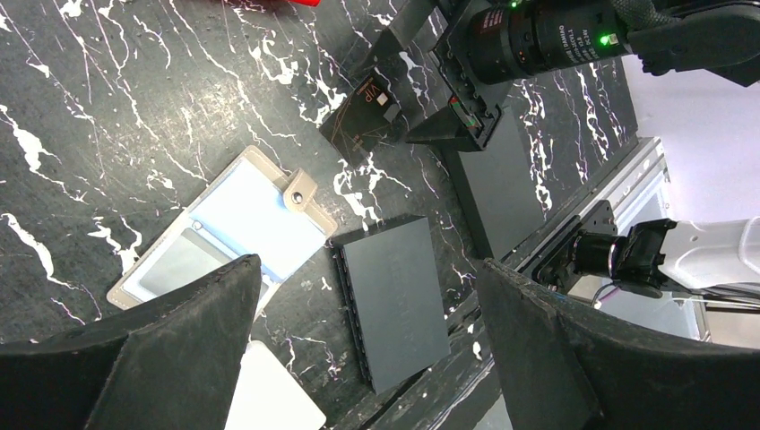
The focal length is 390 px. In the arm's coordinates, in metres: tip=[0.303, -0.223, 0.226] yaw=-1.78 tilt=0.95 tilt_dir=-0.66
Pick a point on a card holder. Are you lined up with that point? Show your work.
Card holder: pixel (254, 215)
Spot straight below the gripper: (245, 229)
Gap right in the picture ≈ 0.007 m
Gap up in the picture ≈ 0.012 m
Picture right, in the arm's axes = (cos(yaw), sin(yaw)) = (cos(-1.78), sin(-1.78)) = (-0.208, -0.978)
Picture up, in the arm's axes = (-sin(yaw), cos(yaw)) = (0.978, -0.208)
Move = gap right * picture right + gap up * picture up = 0.007 * (-0.208, -0.978) + 0.012 * (0.978, -0.208) = (0.010, -0.009) m
New position = tip + move = (0.303, -0.223) + (0.010, -0.009) = (0.313, -0.232) m
Distance to move = sqrt(0.010^2 + (-0.009)^2) = 0.013 m
Lined up (within 0.02 m)? 0.013 < 0.02, so yes
